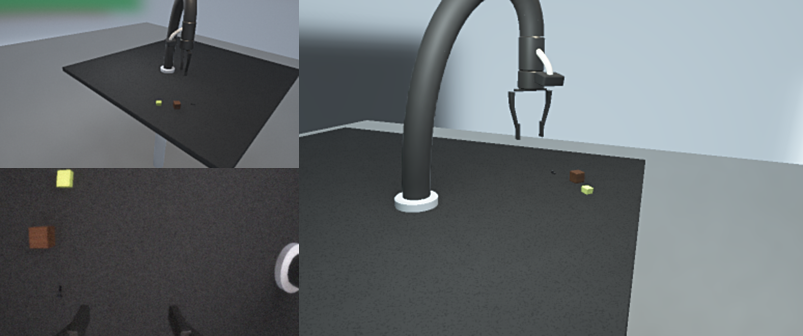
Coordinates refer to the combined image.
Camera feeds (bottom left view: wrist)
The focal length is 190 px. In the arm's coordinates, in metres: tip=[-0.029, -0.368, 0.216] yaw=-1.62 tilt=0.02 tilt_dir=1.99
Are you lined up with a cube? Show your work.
Cube: at (42, 236)
Spot straight below the gripper: (130, 271)
Error right in the picture ≈ -0.117 m
Error up in the picture ≈ 0.054 m
Picture right, in the arm's axes = (cos(yaw), sin(yaw)) = (cos(-1.62), sin(-1.62)) = (-0.049, -0.999)
Picture up, in the arm's axes = (-sin(yaw), cos(yaw)) = (0.999, -0.049)
Move = error right × picture right + error up × picture up = -0.117 × (-0.049, -0.999) + 0.054 × (0.999, -0.049) = (0.060, 0.114) m
Target = tip + move = (-0.029, -0.368) + (0.060, 0.114) = (0.031, -0.254) m
Length of the move = √(0.060² + 0.114²) = 0.129 m
Lined up (within 0.02 m)? 0.129 ≥ 0.02, so no
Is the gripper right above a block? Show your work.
Block: at (65, 179)
Spot straight below the gripper: (130, 271)
Error right in the picture ≈ -0.089 m
Error up in the picture ≈ 0.132 m
Picture right, in the arm's axes = (cos(yaw), sin(yaw)) = (cos(-1.62), sin(-1.62)) = (-0.049, -0.999)
Picture up, in the arm's axes = (-sin(yaw), cos(yaw)) = (0.999, -0.049)
Move = error right × picture right + error up × picture up = -0.089 × (-0.049, -0.999) + 0.132 × (0.999, -0.049) = (0.136, 0.082) m
Target = tip + move = (-0.029, -0.368) + (0.136, 0.082) = (0.107, -0.286) m
Length of the move = √(0.136² + 0.082²) = 0.159 m
Lined up (within 0.02 m)? 0.159 ≥ 0.02, so no
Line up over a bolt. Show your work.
Bolt: at (59, 292)
Spot straight below the gripper: (130, 271)
Error right in the picture ≈ -0.108 m
Error up in the picture ≈ -0.033 m
Picture right, in the arm's axes = (cos(yaw), sin(yaw)) = (cos(-1.62), sin(-1.62)) = (-0.049, -0.999)
Picture up, in the arm's axes = (-sin(yaw), cos(yaw)) = (0.999, -0.049)
Move = error right × picture right + error up × picture up = -0.108 × (-0.049, -0.999) + (-0.033) × (0.999, -0.049) = (-0.028, 0.110) m
Target = tip + move = (-0.029, -0.368) + (-0.028, 0.110) = (-0.057, -0.258) m
Length of the move = √((-0.028)² + 0.110²) = 0.114 m
Lined up before the move (within 0.02 m)? 0.114 ≥ 0.02, so no
